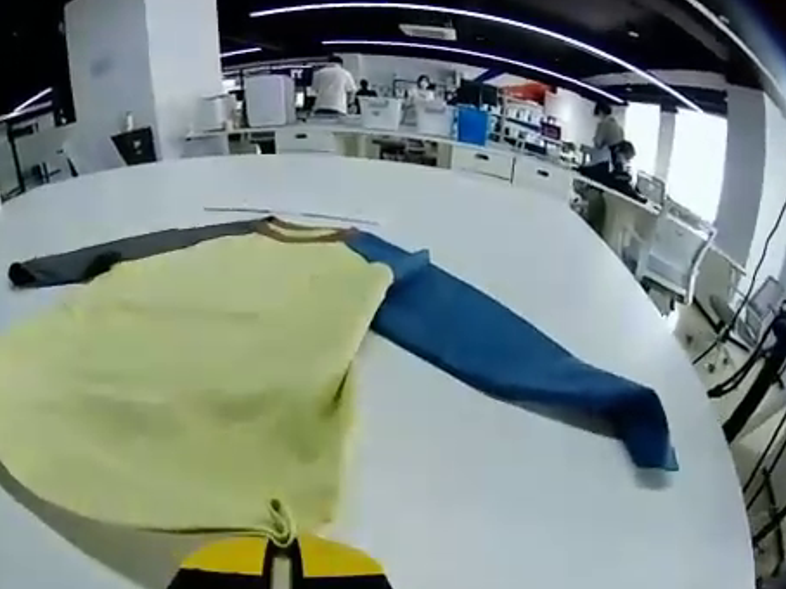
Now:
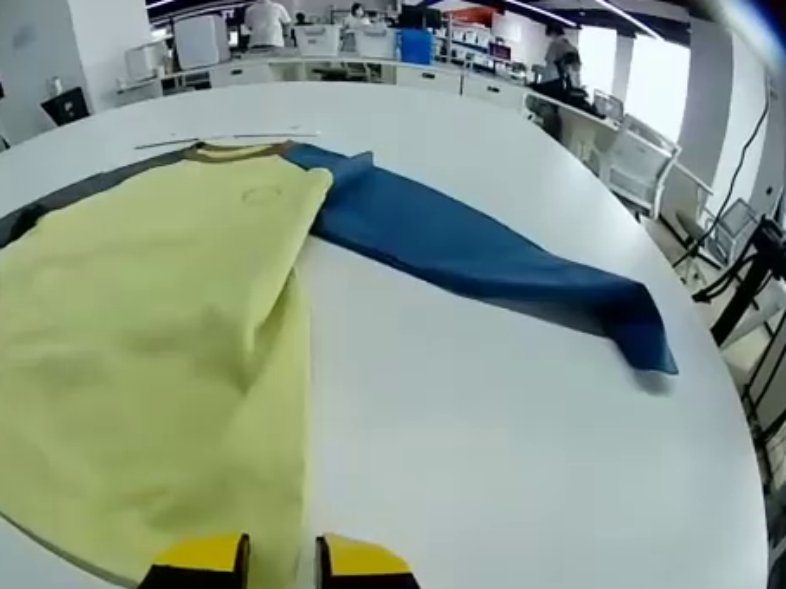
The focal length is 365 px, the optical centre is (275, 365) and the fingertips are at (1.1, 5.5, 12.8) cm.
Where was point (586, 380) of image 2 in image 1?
[594, 479]
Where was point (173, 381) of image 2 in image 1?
[237, 446]
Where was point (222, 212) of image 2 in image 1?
[291, 293]
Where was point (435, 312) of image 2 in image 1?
[470, 412]
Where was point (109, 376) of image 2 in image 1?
[178, 430]
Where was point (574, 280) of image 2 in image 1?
[594, 387]
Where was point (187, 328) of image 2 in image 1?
[254, 400]
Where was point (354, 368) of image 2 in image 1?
[394, 454]
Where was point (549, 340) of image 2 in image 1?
[566, 442]
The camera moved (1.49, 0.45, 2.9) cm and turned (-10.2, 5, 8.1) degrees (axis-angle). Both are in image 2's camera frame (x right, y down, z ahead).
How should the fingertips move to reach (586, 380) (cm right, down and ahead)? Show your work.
Match in image 1: (594, 479)
Lens distortion: too large to triangulate
Estimated depth ~ 14.2 cm
Right of the camera ~ 16.4 cm
Down from the camera ~ 0.8 cm
From the fingertips = (right, down, depth) - fingertips = (16.4, 0.8, 14.2) - (1.1, 5.5, 12.8) = (15.3, -4.7, 1.4) cm
Would closing now pinch that exact spot? no
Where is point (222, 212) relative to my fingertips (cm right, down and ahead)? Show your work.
Match in image 1: (291, 293)
Lens distortion: too large to triangulate
Estimated depth ~ 26.4 cm
Right of the camera ~ -4.2 cm
Down from the camera ~ -12.0 cm
From the fingertips = (right, down, depth) - fingertips = (-4.2, -12.0, 26.4) - (1.1, 5.5, 12.8) = (-5.3, -17.5, 13.6) cm
Would closing now pinch that exact spot? no
